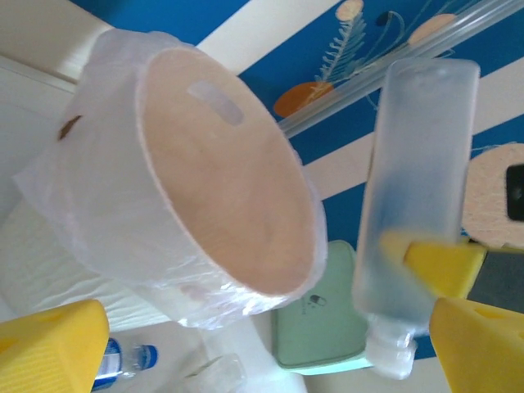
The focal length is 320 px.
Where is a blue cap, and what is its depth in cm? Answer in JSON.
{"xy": [148, 355], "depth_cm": 43.3}
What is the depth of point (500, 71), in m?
0.68
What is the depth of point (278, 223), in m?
0.41
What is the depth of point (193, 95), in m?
0.36
